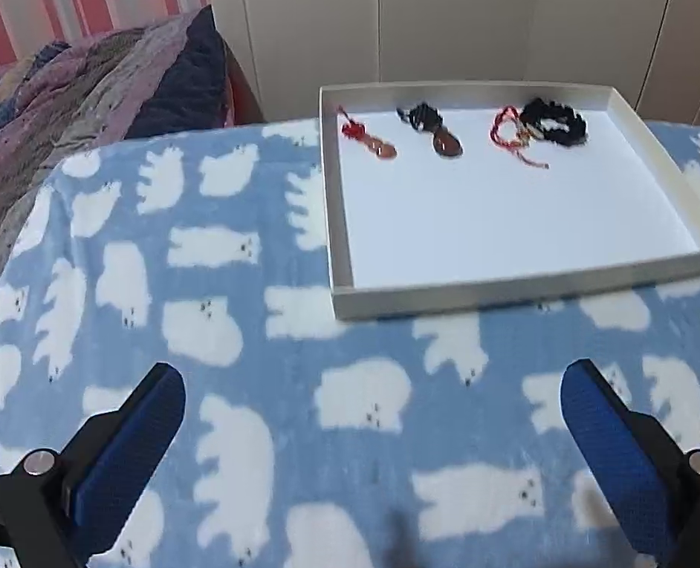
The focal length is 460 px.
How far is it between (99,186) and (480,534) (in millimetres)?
426

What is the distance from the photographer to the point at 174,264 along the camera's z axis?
1.099 ft

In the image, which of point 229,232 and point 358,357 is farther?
point 229,232

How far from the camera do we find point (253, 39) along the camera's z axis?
3.227 feet

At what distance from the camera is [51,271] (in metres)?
0.34

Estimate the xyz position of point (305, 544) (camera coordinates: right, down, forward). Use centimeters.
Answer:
(-2.5, 14.4, 22.4)

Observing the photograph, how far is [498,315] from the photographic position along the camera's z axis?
11.97 inches

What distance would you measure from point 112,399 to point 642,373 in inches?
14.21

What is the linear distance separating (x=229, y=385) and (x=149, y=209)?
0.18 m

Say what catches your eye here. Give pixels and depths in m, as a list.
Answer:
- blanket (237, 241): 0.346 m

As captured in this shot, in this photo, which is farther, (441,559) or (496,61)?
(496,61)

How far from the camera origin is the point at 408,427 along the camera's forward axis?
0.864 ft

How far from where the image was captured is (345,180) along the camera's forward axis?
0.38 meters

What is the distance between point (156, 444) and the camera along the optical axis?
0.308ft

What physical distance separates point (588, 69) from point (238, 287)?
119.4 centimetres

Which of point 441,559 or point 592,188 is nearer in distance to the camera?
point 441,559

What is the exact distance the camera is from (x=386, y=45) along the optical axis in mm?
1015

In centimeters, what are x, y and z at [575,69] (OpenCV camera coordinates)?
(62.2, -58.1, 105.4)
